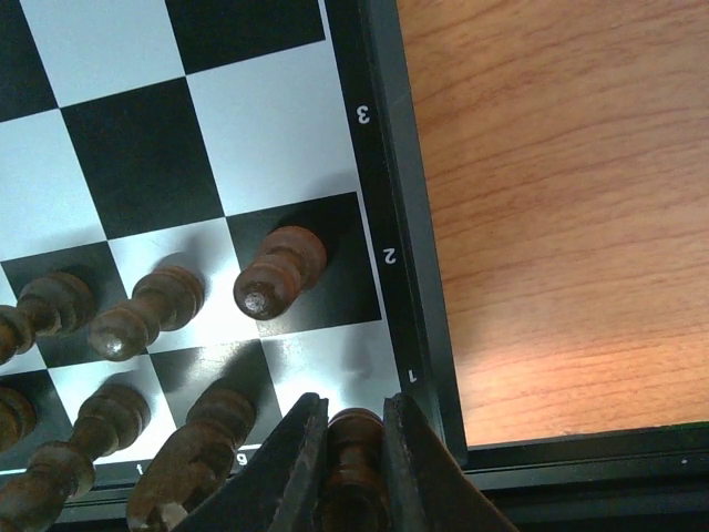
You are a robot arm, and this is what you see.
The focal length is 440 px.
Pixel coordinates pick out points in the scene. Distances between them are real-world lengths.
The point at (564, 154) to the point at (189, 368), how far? 10.9 cm
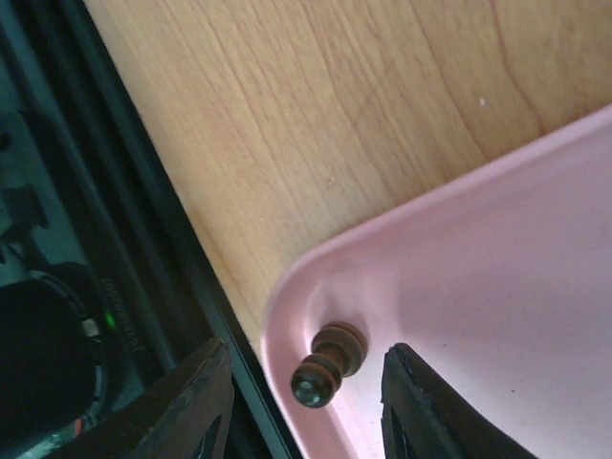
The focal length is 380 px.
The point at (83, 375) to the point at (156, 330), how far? 3.2 cm
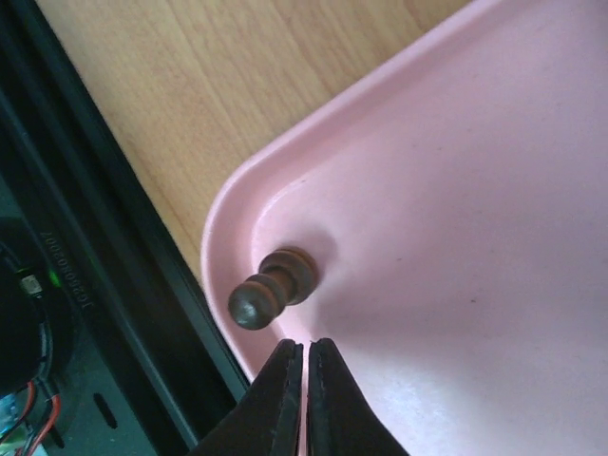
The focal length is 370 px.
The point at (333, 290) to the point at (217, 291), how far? 3.1 cm
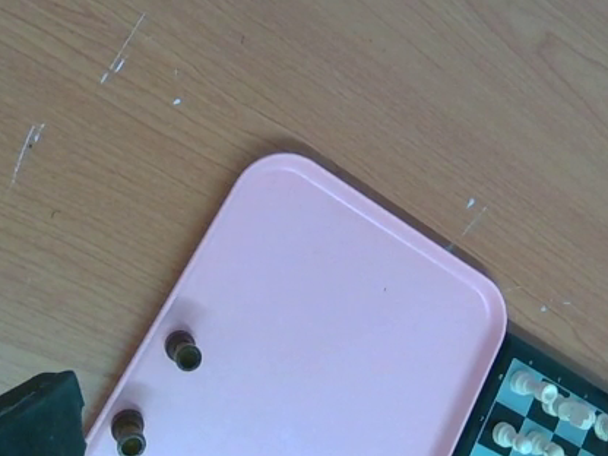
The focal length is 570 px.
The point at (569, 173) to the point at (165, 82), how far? 30.8 cm
